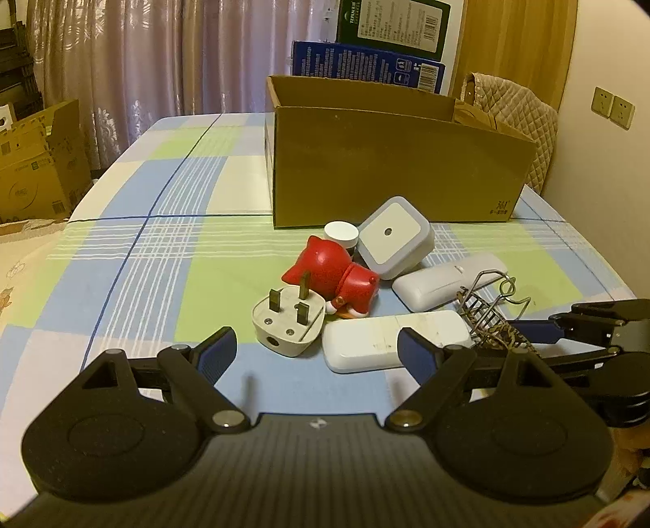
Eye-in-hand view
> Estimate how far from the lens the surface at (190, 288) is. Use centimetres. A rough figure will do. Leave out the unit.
24
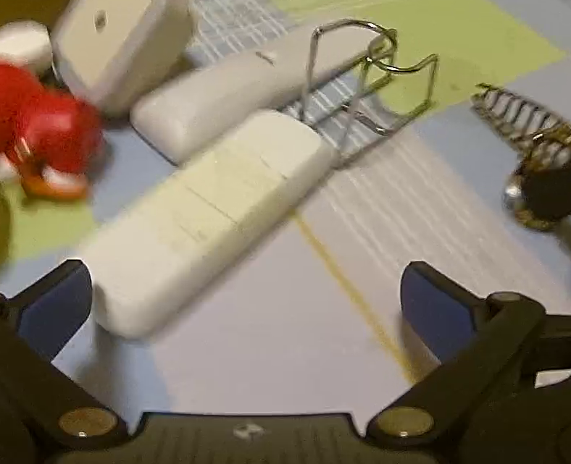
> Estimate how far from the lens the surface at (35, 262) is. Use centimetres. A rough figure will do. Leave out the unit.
18
